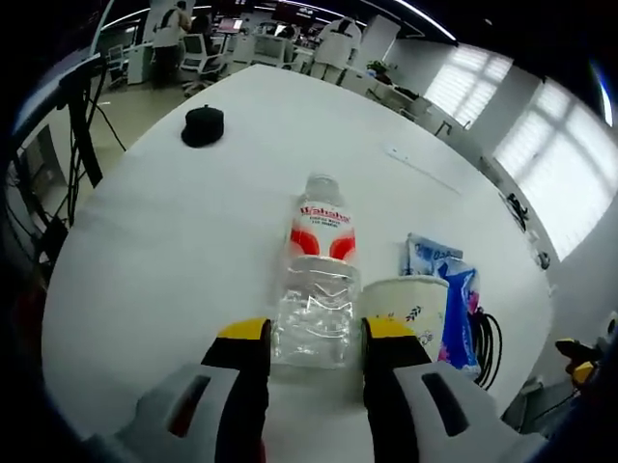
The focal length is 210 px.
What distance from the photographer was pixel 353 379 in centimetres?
13.1

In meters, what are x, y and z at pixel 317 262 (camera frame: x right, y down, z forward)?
(0.001, 0.019, 0.121)

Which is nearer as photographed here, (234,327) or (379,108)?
(234,327)

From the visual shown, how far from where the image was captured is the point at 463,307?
0.166m

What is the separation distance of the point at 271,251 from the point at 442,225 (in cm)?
30.7

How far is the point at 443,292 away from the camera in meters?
0.121

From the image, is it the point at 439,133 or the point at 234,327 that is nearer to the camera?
the point at 234,327

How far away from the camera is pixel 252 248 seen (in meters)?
0.172

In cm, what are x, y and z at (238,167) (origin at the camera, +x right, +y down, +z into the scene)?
(-9.2, -7.6, 22.5)

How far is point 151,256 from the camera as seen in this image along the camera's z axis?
0.426 ft

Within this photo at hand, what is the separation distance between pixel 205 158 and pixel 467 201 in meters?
0.649

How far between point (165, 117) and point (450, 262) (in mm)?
483

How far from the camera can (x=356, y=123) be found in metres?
0.465

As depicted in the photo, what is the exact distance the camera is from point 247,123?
0.964ft

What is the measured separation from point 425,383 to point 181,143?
0.328 m

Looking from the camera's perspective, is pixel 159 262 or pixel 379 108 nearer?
pixel 159 262

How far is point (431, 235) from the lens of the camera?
28.5 centimetres

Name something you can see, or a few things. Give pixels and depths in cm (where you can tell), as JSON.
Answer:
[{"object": "white table", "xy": [193, 231], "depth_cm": 15.9}, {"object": "paper cup", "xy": [413, 307], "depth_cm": 11.6}, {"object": "clear water bottle", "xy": [316, 280]}, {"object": "black cable coil", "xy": [489, 340]}, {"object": "thin white strip", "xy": [417, 164], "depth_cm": 45.5}]
